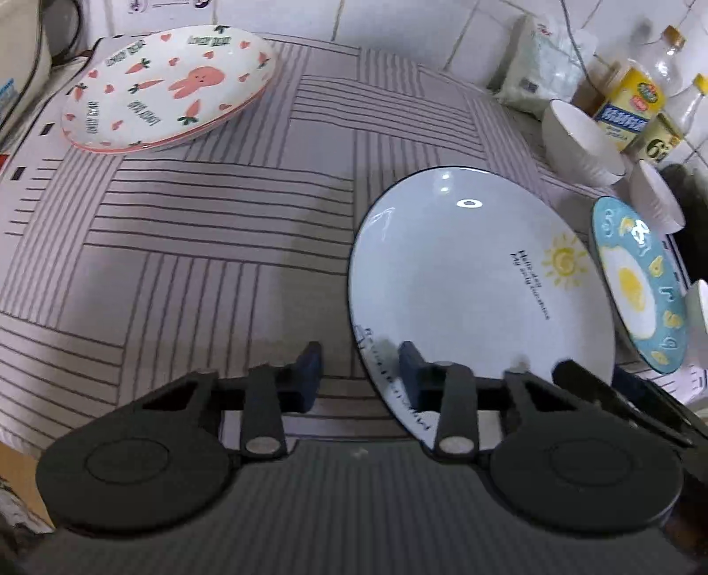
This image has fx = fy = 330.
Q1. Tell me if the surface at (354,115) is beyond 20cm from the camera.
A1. Yes.

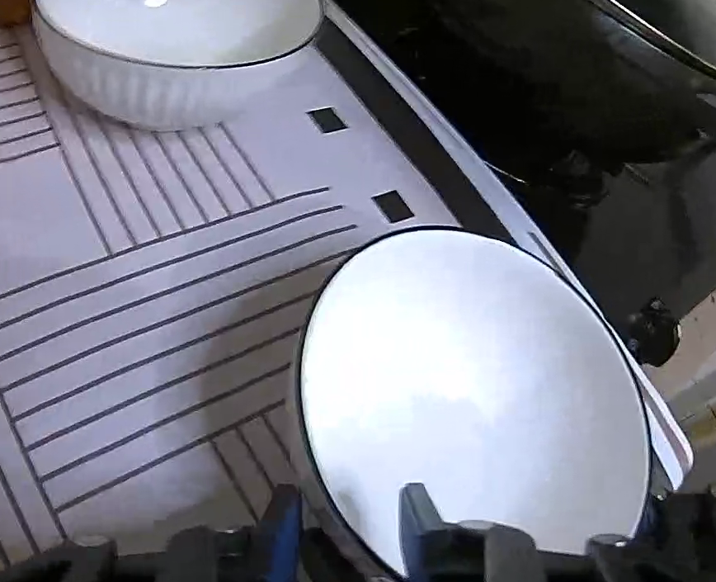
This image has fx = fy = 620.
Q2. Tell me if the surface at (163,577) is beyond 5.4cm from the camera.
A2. Yes.

